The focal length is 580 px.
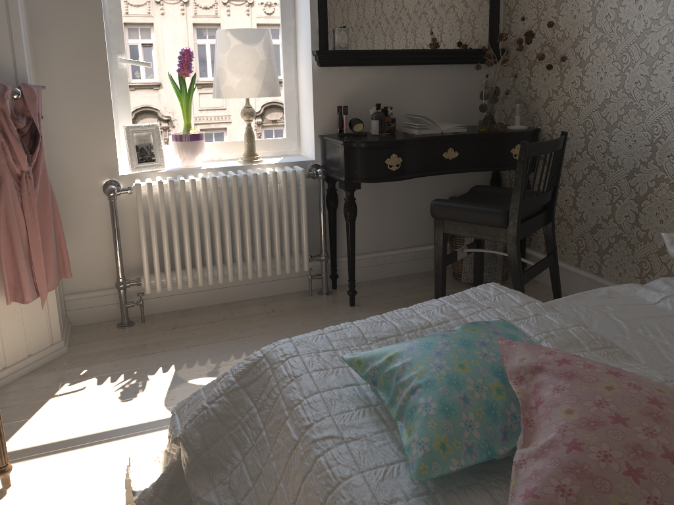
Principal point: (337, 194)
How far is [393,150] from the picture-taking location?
105 inches

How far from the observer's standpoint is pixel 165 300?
2839mm

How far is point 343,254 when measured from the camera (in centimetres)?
315

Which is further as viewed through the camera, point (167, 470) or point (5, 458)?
point (5, 458)

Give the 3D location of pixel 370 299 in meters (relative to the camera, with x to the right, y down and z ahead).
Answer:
(0.17, 0.54, 2.95)

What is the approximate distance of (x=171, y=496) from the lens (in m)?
1.32

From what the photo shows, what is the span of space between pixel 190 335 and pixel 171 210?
0.57m

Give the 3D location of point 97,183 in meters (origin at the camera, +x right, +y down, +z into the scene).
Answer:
(-1.09, -0.05, 2.65)

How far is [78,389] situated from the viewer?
7.07 feet

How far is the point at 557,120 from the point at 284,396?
88.1 inches

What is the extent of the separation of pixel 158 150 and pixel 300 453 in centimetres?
204

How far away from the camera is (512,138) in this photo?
289 cm

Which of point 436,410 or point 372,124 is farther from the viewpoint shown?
point 372,124

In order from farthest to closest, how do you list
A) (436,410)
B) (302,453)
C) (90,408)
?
(90,408) → (302,453) → (436,410)

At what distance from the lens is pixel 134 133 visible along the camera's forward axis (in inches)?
107

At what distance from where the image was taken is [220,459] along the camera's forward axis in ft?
4.08

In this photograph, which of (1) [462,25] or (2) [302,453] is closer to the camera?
(2) [302,453]

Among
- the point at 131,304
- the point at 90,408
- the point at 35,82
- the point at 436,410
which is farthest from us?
the point at 131,304

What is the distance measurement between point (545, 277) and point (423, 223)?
0.71 metres

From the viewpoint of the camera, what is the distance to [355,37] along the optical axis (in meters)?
2.95

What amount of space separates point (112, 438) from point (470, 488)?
1.39 metres

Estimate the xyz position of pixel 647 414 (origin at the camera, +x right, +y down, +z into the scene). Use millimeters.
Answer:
(416, 296, 779)

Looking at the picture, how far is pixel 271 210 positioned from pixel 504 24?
5.44 feet
